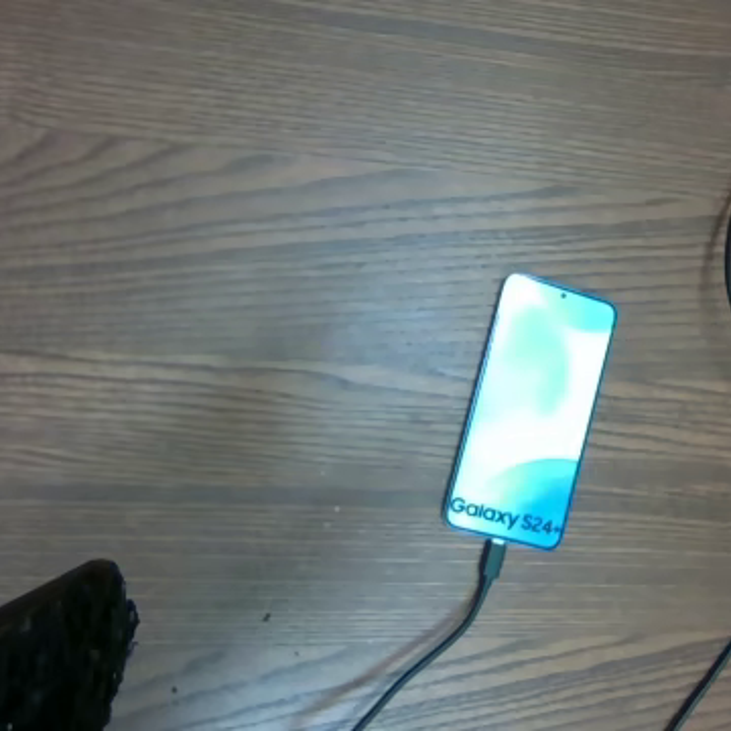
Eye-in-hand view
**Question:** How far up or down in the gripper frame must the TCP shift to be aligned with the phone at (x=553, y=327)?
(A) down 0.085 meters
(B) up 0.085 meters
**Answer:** A

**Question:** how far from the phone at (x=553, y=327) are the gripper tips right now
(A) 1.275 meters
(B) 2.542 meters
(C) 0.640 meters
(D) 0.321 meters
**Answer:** D

